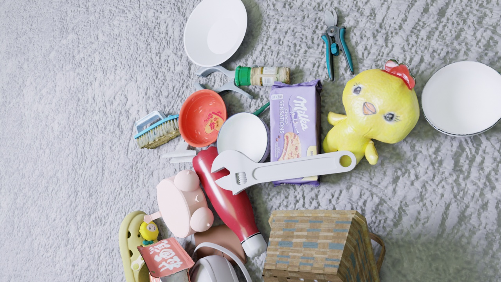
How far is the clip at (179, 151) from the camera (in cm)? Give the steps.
Edge pixels: (187, 143), (170, 163)
True span parallel to the image plane ~ 6.1 cm
Span in pixels = sqrt((187 - 170)**2 + (163 - 143)**2) = 26 px
Focal length ~ 360 px
Depth = focal length * true span / span in pixels = 360 * 6.1 / 26 = 84.5 cm
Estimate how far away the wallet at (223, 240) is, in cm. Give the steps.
Edge pixels: (196, 254), (245, 254)
True span parallel to the image plane ~ 10.4 cm
Span in pixels = 245 - 196 = 49 px
Depth = focal length * true span / span in pixels = 360 * 10.4 / 49 = 76.4 cm
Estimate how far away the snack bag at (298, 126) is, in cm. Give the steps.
Edge pixels: (295, 84), (295, 184)
True span parallel to the image plane ~ 19.0 cm
Span in pixels = 184 - 84 = 100 px
Depth = focal length * true span / span in pixels = 360 * 19.0 / 100 = 68.4 cm
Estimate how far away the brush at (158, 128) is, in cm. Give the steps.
Edge pixels: (135, 134), (180, 134)
True span parallel to the image plane ~ 10.8 cm
Span in pixels = 180 - 135 = 45 px
Depth = focal length * true span / span in pixels = 360 * 10.8 / 45 = 86.4 cm
